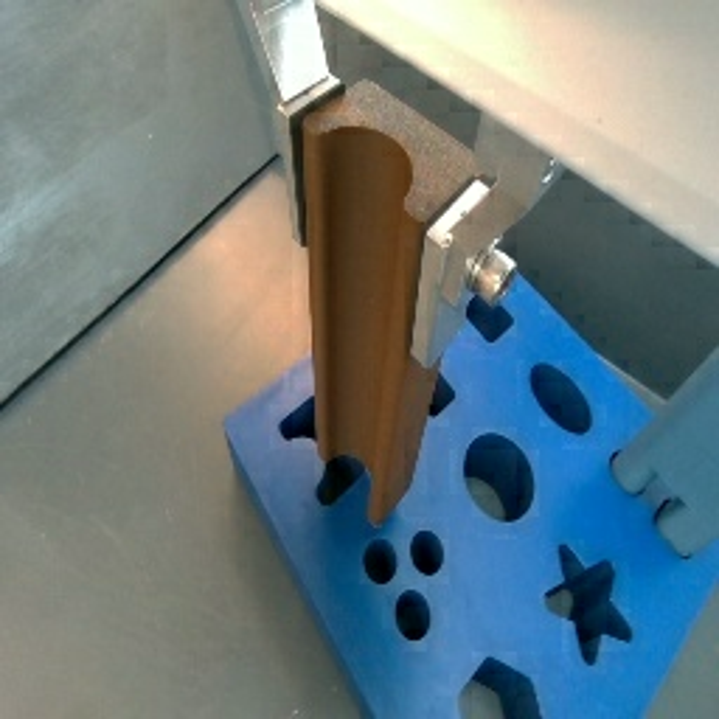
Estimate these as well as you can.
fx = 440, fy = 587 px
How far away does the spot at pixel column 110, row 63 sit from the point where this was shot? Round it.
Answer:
14in.
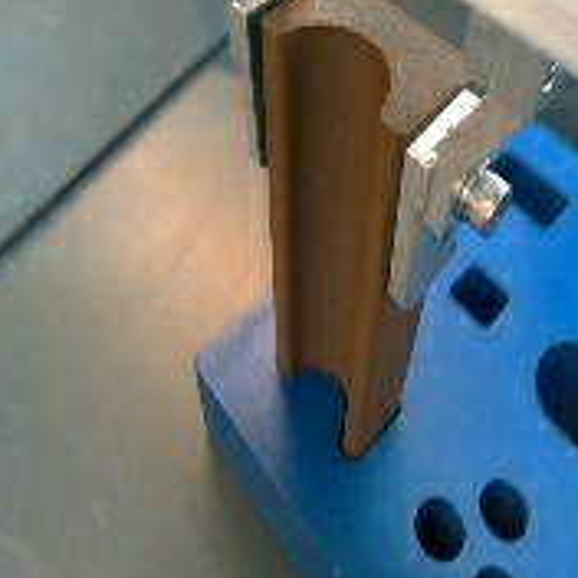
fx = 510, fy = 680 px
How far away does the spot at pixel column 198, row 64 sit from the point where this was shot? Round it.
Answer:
16in.
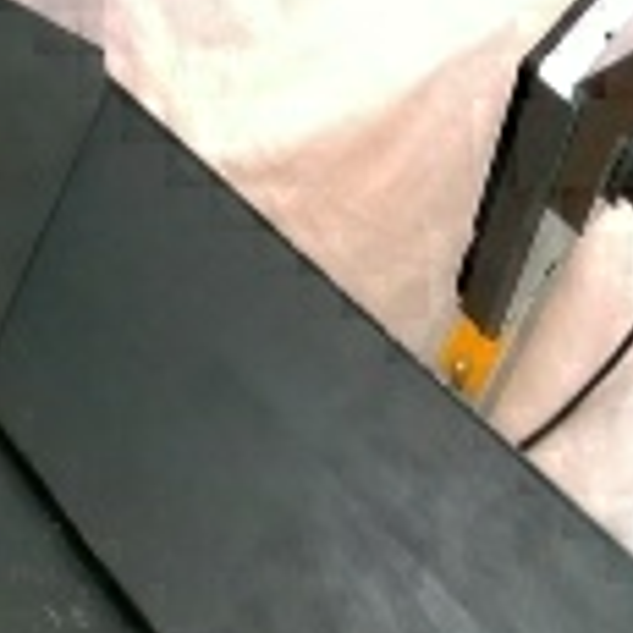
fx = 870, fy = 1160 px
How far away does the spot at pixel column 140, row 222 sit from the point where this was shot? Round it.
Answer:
23in.
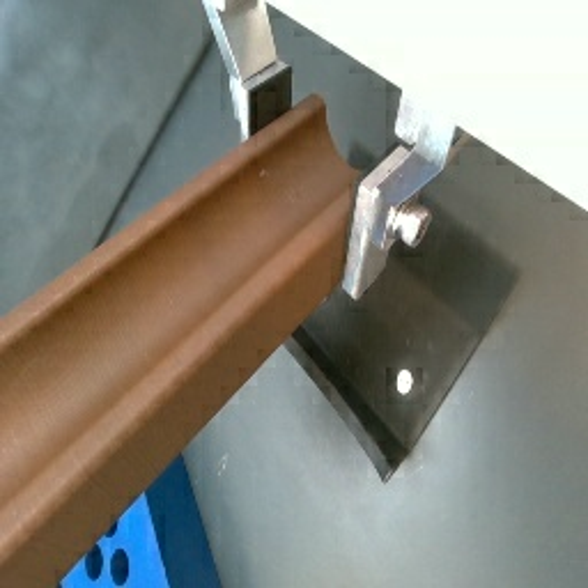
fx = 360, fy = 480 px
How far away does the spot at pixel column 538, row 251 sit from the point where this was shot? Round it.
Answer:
9in.
